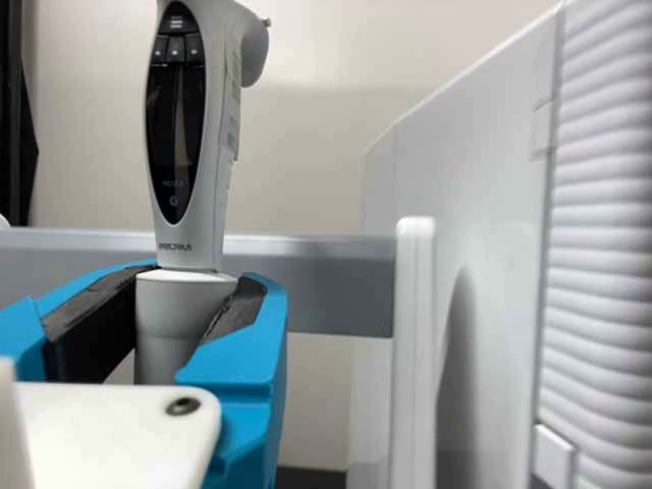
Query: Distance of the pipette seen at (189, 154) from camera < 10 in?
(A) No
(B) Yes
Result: (B)
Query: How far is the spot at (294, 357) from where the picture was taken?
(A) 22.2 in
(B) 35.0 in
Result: (B)
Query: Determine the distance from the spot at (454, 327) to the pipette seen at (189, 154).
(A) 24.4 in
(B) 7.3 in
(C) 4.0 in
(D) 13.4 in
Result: (B)
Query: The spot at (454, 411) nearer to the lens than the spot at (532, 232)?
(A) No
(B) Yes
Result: (A)
